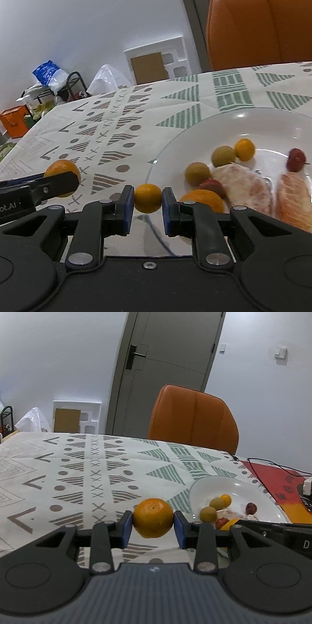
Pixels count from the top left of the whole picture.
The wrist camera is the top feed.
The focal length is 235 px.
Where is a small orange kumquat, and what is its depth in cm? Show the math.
Location: (148, 198)
Edge pixels: (148, 183), (148, 213)
Size in pixels = 213 − 183 = 30 px
Actual size ≈ 1.8 cm
Distance = focal length × actual size ÷ size in pixels = 235 × 1.8 ÷ 30 = 14.1 cm
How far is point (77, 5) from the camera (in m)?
1.538
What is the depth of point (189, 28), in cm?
150.2
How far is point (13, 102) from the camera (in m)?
2.278
